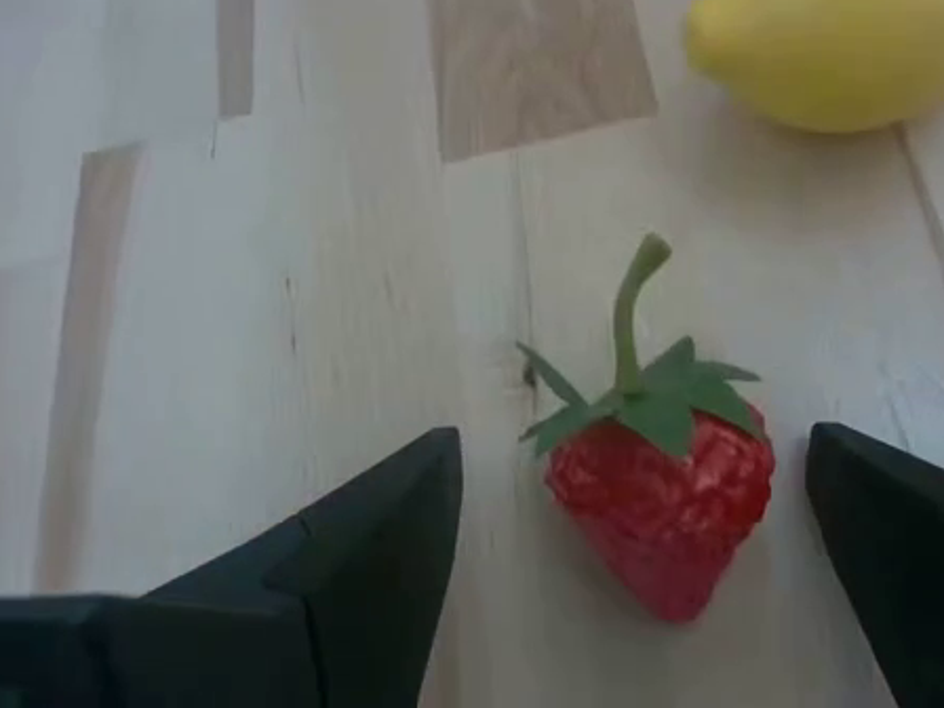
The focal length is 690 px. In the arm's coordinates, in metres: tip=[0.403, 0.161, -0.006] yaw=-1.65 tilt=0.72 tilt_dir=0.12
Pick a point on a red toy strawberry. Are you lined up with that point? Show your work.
Red toy strawberry: at (664, 485)
Spot straight below the gripper: (637, 450)
Offset right in the picture ≈ 0.005 m
Offset up in the picture ≈ -0.008 m
Picture right, in the arm's axes = (cos(yaw), sin(yaw)) = (cos(-1.65), sin(-1.65)) = (-0.079, -0.997)
Picture up, in the arm's axes = (-sin(yaw), cos(yaw)) = (0.997, -0.079)
Move = offset right × picture right + offset up × picture up = 0.005 × (-0.079, -0.997) + (-0.008) × (0.997, -0.079) = (-0.008, -0.004) m
Goal = tip + move = (0.403, 0.161) + (-0.008, -0.004) = (0.395, 0.157) m
Length of the move = √((-0.008)² + (-0.004)²) = 0.009 m
Lined up (within 0.02 m)? 0.009 < 0.02, so yes
